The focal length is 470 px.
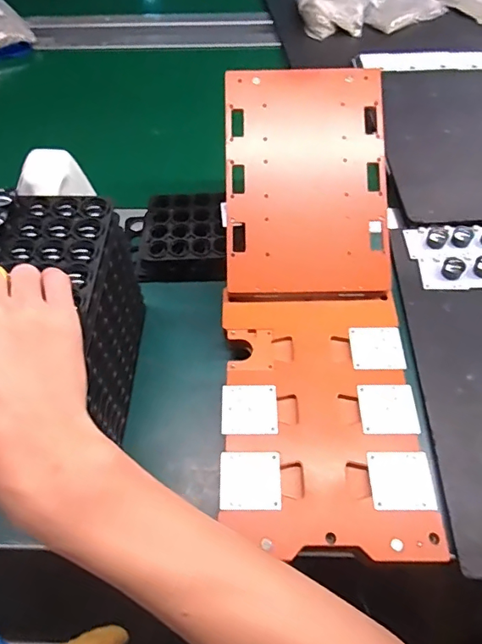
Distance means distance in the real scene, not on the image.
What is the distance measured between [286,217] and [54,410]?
0.31m

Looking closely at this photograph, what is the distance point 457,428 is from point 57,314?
0.36 metres

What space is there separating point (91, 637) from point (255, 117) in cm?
46.3

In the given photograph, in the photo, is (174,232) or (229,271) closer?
(229,271)

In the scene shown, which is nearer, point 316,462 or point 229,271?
point 316,462

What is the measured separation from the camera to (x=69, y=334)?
25.9cm

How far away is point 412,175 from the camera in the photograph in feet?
1.96

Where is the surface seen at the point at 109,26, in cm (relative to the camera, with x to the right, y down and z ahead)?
(-24.2, -54.3, 85.2)

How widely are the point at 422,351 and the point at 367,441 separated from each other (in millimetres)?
129

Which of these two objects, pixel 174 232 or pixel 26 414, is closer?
pixel 26 414

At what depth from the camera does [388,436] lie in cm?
39.7

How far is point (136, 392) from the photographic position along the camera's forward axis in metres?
0.46

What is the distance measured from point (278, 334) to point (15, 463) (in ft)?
0.91

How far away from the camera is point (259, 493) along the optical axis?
37.5 cm

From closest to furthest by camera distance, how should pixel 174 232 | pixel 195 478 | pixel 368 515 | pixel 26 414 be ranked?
pixel 26 414 → pixel 368 515 → pixel 195 478 → pixel 174 232

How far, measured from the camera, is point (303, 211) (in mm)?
470

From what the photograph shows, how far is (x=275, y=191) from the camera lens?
0.47m

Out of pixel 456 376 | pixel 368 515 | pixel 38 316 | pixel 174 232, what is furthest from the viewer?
pixel 174 232

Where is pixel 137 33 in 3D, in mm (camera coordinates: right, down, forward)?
(-185, -516, 830)

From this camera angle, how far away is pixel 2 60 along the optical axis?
2.672 ft

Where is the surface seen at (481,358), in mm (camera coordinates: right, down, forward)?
(237, 35, 468)

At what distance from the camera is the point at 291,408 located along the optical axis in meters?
0.41

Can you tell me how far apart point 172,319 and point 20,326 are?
254 mm
